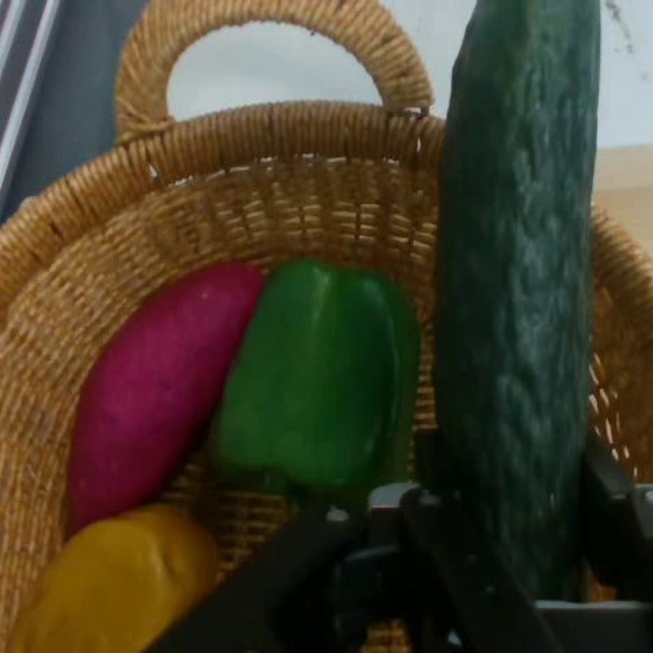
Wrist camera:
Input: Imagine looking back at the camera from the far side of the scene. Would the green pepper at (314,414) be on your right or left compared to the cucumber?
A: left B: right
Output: B
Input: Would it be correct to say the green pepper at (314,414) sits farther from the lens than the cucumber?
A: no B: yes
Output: B
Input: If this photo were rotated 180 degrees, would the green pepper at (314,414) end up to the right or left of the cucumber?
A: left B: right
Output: B
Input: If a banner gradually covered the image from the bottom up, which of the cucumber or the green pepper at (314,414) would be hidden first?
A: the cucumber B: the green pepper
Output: B
